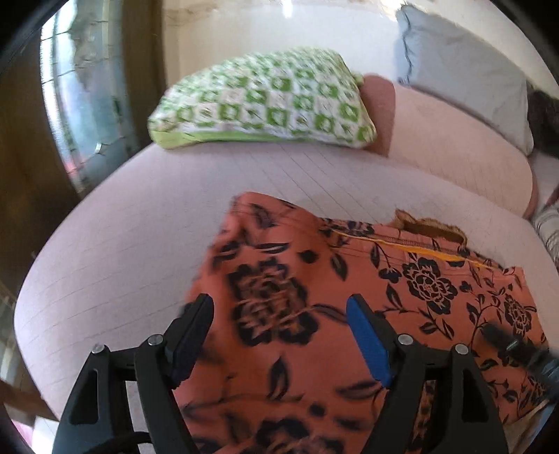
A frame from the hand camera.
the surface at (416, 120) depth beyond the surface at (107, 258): 8.6 inches.
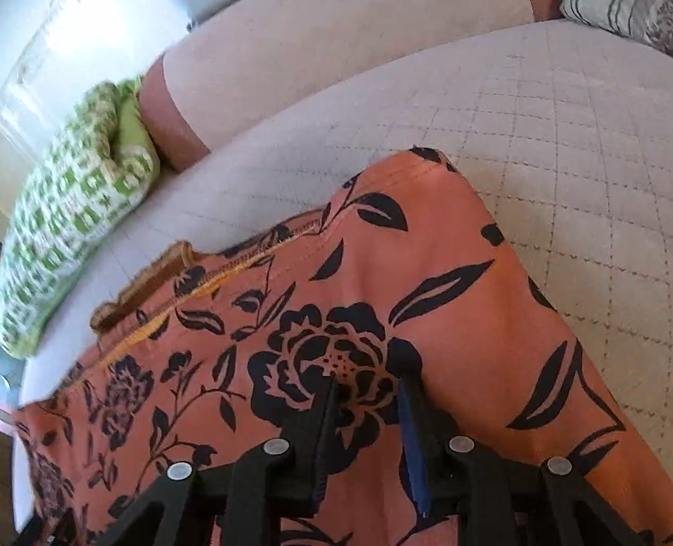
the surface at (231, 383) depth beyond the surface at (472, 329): 1.6 inches.
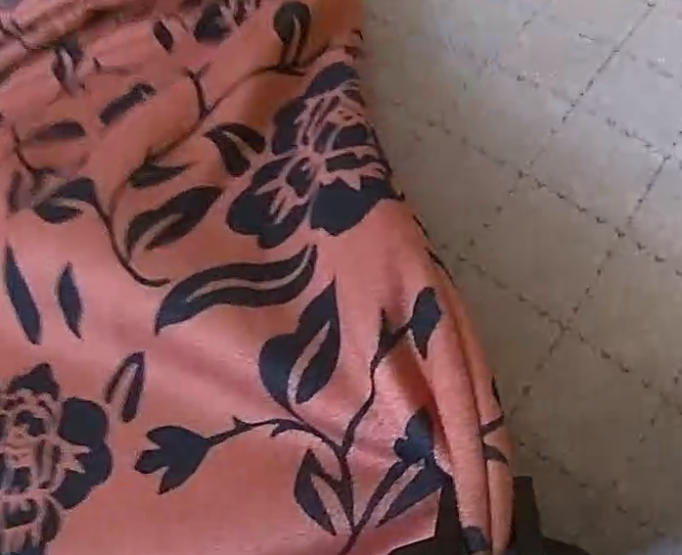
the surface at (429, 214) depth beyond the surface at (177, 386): 1.0 inches.
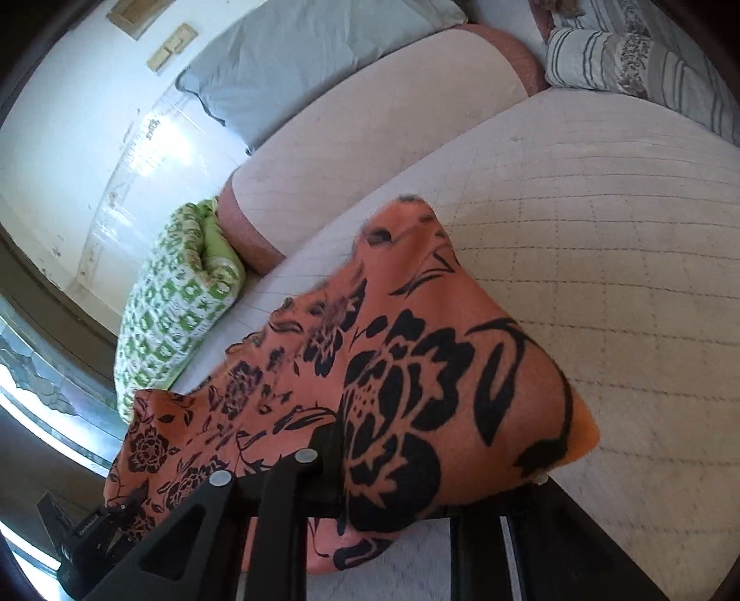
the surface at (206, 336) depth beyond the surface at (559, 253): 14.7 inches.
